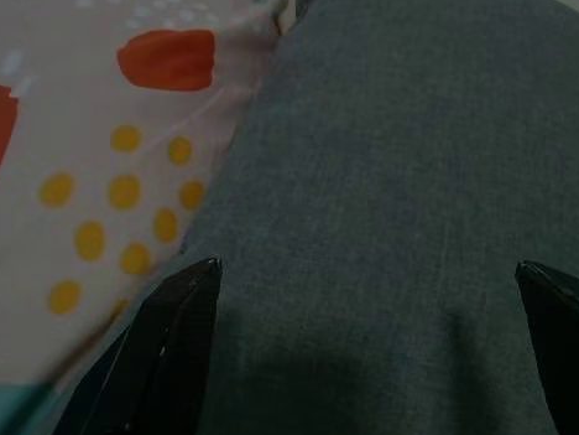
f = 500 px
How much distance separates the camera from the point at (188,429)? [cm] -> Estimated at 8.8cm.
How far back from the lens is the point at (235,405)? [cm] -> 15.1cm from the camera.
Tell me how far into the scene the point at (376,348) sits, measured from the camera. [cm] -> 15.8cm, roughly.
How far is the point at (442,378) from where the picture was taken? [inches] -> The point at (442,378) sits about 6.1in away.
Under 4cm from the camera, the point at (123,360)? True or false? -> False.
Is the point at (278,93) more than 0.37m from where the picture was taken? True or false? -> False.
